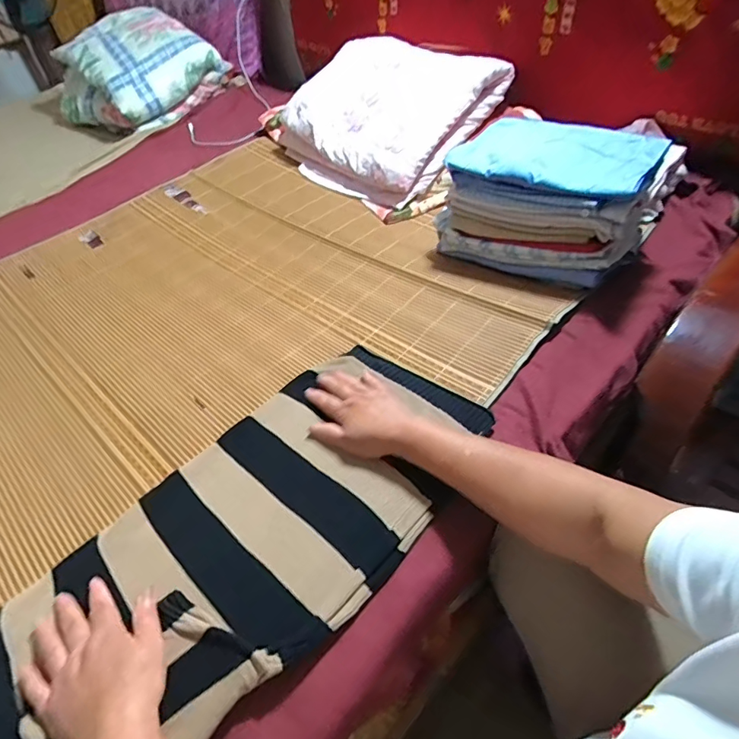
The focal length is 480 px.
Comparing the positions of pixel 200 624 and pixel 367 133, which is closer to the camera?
pixel 200 624

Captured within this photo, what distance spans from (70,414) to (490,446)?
587mm

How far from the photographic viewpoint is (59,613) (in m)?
0.468

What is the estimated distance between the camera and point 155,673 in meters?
0.408

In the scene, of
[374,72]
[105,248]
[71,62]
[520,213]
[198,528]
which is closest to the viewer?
[198,528]

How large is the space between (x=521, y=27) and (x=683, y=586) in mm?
1155

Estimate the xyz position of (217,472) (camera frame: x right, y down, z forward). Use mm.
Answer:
(-185, 125, 577)

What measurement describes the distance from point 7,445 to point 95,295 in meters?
0.350

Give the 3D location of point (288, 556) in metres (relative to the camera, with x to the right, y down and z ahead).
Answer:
(-0.084, 0.195, 0.495)

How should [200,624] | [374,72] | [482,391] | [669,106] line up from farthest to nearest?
[374,72]
[669,106]
[482,391]
[200,624]

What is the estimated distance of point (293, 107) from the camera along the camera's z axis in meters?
1.161

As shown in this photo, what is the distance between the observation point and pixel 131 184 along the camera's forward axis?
1.226 metres

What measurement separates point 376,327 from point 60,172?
1.046 m

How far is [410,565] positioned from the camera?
19.18 inches

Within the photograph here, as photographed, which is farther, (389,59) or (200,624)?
(389,59)

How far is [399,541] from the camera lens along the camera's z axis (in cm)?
49.5

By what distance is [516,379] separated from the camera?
62.9 centimetres

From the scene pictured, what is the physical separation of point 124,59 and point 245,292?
39.85 inches

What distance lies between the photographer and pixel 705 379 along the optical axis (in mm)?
517

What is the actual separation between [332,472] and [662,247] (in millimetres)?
736

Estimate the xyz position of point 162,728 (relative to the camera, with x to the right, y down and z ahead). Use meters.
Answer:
(-0.166, 0.287, 0.380)

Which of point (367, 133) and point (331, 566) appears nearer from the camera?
point (331, 566)

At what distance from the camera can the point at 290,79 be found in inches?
63.96
